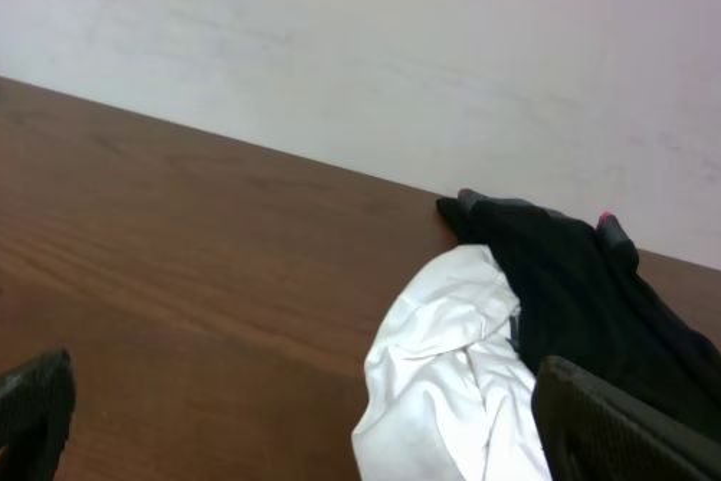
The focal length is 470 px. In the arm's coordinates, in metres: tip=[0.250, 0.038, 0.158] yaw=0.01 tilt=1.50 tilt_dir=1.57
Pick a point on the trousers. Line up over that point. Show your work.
Trousers: at (582, 287)
Spot straight below the gripper: below the image
Gap right in the image ≈ 0.265 m
Gap up in the image ≈ 0.265 m
Image right, in the arm's axes = (cos(yaw), sin(yaw)) = (cos(0.01), sin(0.01)) = (1.000, 0.010)
Image up, in the arm's axes = (-sin(yaw), cos(yaw)) = (-0.010, 1.000)
Move = gap right × image right + gap up × image up = 0.265 × (1.000, 0.010) + 0.265 × (-0.010, 1.000) = (0.262, 0.268) m
Goal = tip + move = (0.250, 0.038) + (0.262, 0.268) = (0.512, 0.306) m
Length of the move = √(0.262² + 0.268²) = 0.375 m
Lined up before moving (within 0.02 m)? 0.375 ≥ 0.02, so no
